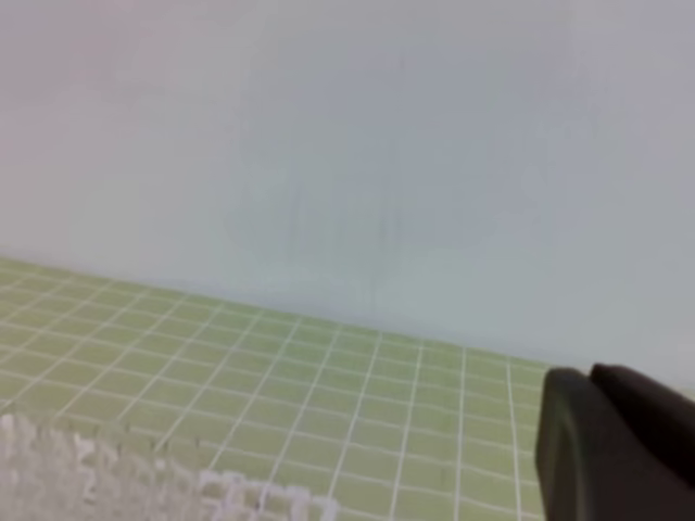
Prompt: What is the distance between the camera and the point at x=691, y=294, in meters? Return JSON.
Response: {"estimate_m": 0.650}

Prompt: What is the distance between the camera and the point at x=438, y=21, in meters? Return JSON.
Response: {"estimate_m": 0.597}

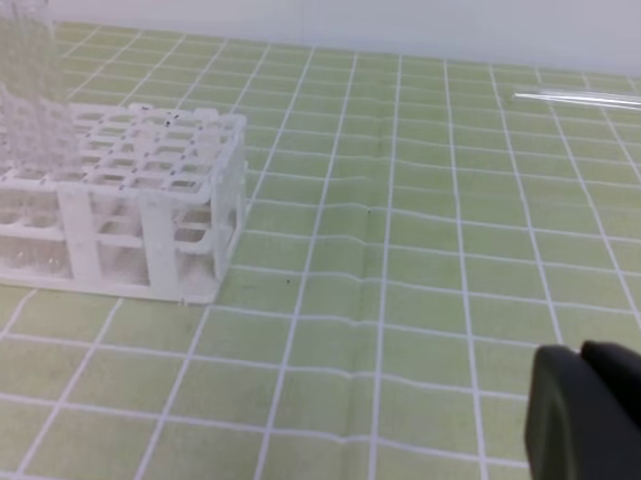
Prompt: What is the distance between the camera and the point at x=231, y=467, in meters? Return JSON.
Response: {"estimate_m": 0.267}

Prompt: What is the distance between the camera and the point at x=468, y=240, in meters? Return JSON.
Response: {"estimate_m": 0.422}

